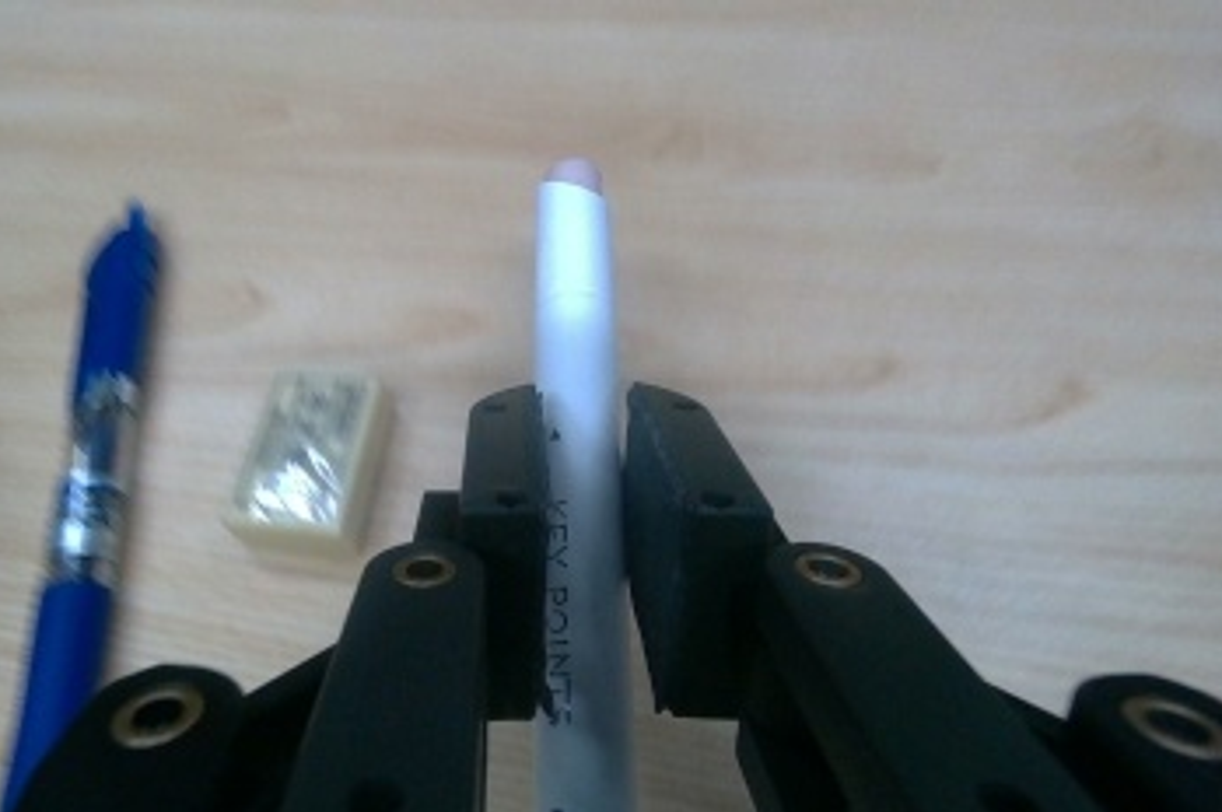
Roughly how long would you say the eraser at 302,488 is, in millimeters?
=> 36 millimeters
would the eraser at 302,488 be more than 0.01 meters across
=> yes
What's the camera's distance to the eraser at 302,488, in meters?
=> 0.135 meters
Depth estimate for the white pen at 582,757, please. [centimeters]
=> 8.3 centimeters
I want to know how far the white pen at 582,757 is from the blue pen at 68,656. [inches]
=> 3.6 inches
